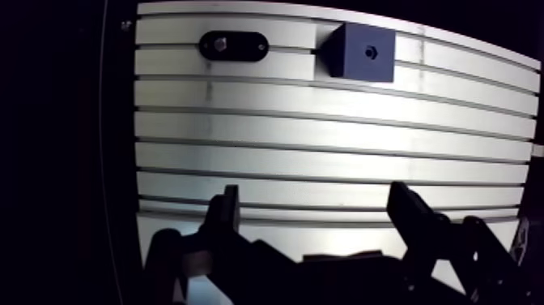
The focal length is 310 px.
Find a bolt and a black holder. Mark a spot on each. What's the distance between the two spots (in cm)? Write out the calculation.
Bolt: pixel (219, 45), depth: about 43.3 cm
Black holder: pixel (250, 48), depth: about 43.9 cm
Offset in the image plane: about 4.5 cm
Depth offset = 43.9 - 43.3 = 0.6 cm
Distance = sqrt(offset in the image plane^2 + depth offset^2) = sqrt(4.5^2 + 0.6^2) = 4.5 cm
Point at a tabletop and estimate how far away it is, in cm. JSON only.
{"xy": [324, 154], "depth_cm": 48.6}
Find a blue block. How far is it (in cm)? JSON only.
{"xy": [352, 61], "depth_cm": 38.6}
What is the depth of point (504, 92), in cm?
45.8
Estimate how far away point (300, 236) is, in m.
0.506
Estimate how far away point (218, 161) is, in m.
0.488
